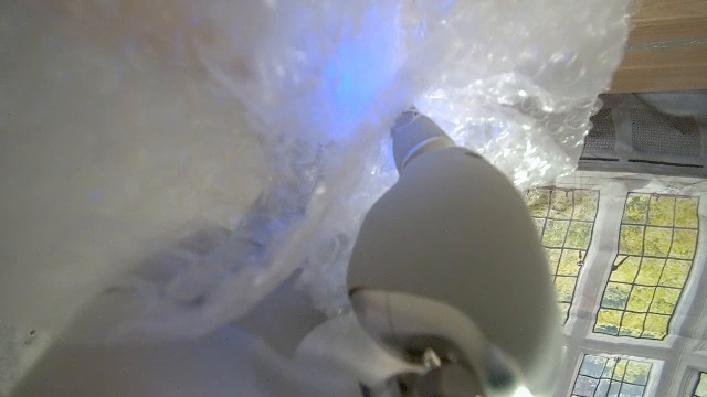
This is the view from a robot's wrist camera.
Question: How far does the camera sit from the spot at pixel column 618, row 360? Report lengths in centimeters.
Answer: 65.0cm

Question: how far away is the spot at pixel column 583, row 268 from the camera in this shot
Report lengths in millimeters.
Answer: 610mm

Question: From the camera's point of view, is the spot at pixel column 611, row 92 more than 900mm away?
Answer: No

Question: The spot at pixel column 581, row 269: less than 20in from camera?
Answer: No

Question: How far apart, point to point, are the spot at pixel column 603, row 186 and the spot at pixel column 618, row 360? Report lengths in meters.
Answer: 0.440m

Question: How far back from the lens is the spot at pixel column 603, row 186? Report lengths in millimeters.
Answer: 574mm

